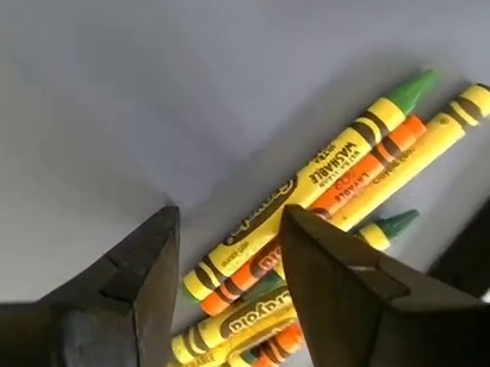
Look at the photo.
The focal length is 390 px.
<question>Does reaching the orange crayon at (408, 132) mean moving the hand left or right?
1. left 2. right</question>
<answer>2</answer>
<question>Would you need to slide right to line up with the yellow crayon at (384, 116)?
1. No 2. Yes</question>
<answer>2</answer>
